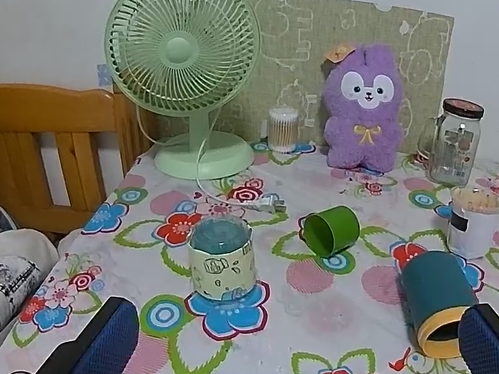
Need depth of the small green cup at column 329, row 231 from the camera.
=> 0.459 metres.
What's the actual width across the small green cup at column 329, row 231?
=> 0.071 metres.
